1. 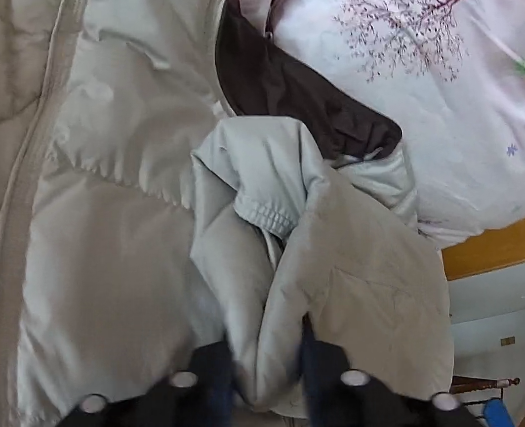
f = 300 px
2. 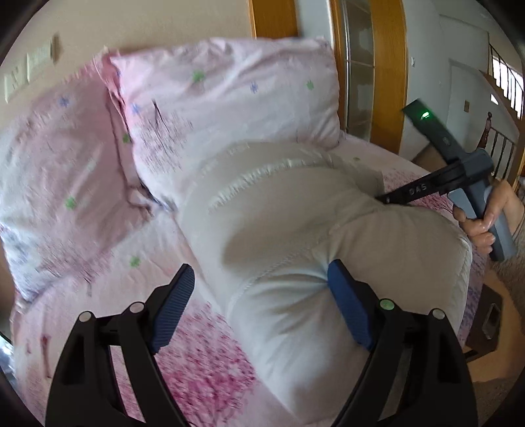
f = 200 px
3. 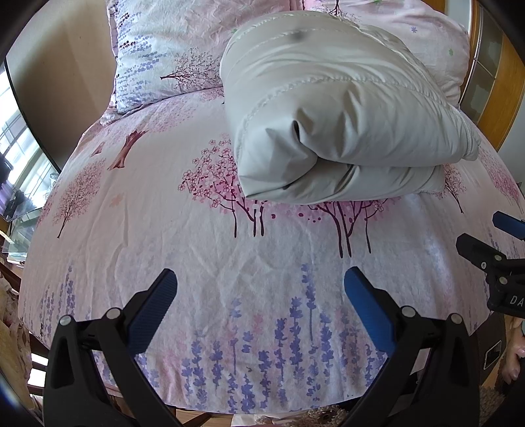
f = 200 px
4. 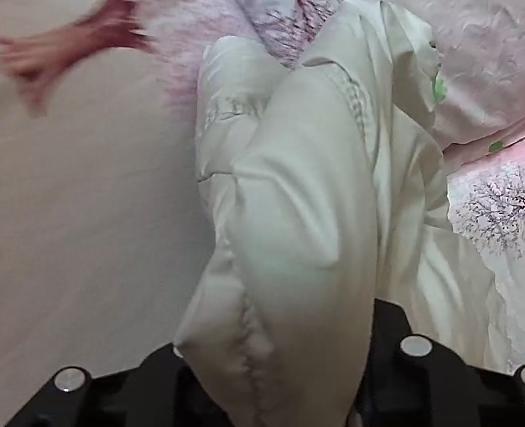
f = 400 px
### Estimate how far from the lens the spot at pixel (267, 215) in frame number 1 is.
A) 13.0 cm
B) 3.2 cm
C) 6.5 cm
A)

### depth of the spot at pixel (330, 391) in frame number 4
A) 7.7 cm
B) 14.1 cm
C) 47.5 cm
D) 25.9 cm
A)

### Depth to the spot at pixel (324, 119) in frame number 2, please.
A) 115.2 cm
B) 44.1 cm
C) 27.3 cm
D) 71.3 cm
B)

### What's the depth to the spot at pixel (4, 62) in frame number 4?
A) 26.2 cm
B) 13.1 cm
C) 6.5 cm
B)

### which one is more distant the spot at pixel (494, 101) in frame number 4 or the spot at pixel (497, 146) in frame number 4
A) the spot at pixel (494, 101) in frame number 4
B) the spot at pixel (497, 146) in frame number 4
B)

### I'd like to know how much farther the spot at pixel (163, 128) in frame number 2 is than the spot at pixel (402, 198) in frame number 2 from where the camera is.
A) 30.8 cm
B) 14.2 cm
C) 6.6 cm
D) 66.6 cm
B)

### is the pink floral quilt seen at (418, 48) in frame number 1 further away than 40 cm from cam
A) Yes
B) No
B)

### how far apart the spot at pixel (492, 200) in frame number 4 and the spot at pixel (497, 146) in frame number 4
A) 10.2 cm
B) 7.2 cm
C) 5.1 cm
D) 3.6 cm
B)

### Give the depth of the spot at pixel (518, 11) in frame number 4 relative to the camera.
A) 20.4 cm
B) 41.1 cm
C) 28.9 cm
C)

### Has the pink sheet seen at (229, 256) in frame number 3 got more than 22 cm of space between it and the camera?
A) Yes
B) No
B)

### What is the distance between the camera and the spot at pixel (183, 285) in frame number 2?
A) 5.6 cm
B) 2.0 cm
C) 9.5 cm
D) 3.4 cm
C)

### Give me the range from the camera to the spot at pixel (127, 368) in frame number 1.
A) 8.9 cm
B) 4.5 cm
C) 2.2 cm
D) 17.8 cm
A)

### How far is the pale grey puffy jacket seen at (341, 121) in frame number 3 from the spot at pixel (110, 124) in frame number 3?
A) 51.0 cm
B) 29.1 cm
A)

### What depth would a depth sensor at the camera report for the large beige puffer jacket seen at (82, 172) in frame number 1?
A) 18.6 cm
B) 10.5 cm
B)

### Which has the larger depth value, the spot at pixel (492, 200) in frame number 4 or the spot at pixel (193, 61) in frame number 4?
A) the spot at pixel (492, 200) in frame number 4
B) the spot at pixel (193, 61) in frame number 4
A)

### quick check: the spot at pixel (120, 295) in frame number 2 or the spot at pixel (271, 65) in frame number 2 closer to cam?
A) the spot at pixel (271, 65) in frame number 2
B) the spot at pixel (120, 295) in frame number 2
B)

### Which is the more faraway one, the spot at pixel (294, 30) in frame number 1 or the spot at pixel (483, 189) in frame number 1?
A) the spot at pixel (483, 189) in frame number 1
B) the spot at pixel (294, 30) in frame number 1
A)

